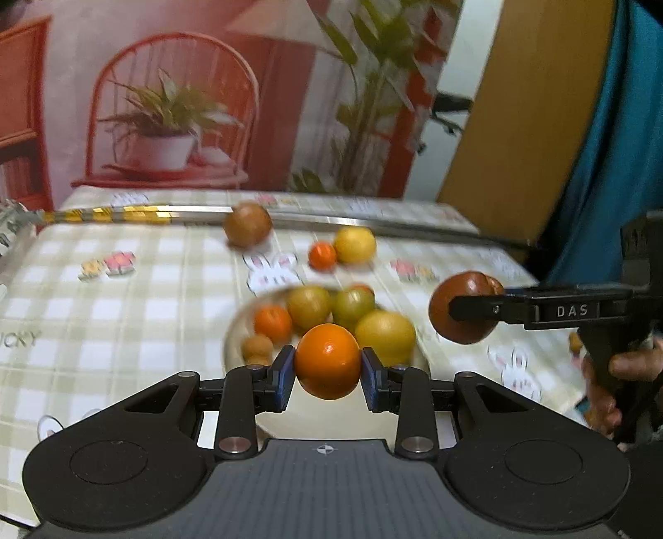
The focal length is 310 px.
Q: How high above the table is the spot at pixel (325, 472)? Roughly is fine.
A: Roughly 7 inches.
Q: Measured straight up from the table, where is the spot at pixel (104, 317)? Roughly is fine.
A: Roughly 0 inches.
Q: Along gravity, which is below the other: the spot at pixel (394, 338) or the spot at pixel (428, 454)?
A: The spot at pixel (394, 338).
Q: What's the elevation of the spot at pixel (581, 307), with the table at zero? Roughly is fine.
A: Roughly 7 inches.
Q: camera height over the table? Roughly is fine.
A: Roughly 9 inches.
